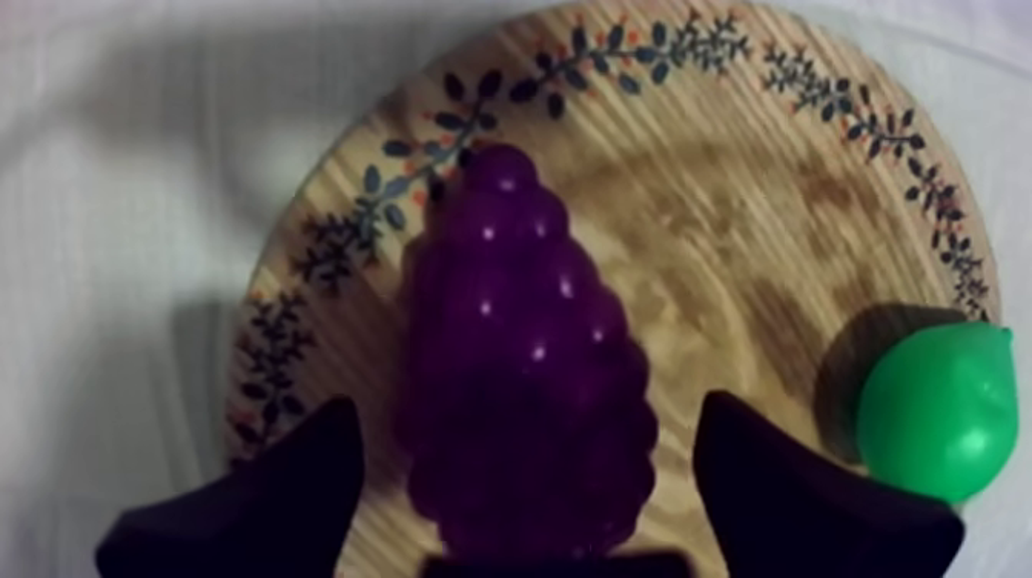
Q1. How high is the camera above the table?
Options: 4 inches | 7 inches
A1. 7 inches

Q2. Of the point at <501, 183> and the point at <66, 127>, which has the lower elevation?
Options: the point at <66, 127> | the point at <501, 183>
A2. the point at <66, 127>

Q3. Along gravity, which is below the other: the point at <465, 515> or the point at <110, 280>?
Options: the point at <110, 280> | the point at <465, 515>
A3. the point at <110, 280>

